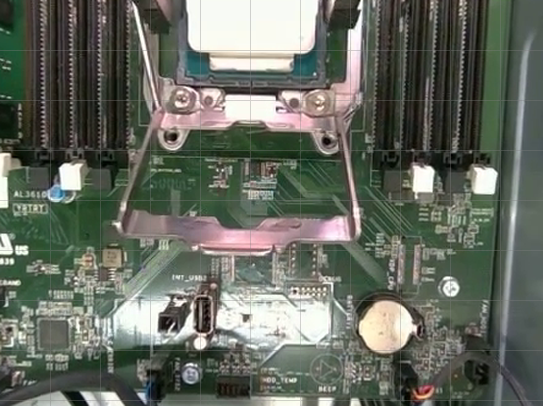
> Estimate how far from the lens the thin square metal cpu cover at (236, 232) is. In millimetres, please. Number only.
177
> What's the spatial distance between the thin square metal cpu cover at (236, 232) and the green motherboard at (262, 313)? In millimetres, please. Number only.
32
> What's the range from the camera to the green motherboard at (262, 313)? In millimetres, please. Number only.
179
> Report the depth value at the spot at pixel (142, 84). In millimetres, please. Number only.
170
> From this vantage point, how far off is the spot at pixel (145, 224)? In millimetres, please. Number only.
176
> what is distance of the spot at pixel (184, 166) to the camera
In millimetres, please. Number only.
175
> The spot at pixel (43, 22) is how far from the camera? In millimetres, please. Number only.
166
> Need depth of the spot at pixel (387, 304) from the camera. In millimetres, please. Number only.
172
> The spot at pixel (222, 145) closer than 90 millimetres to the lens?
No
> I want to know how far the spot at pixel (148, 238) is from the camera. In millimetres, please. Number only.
177
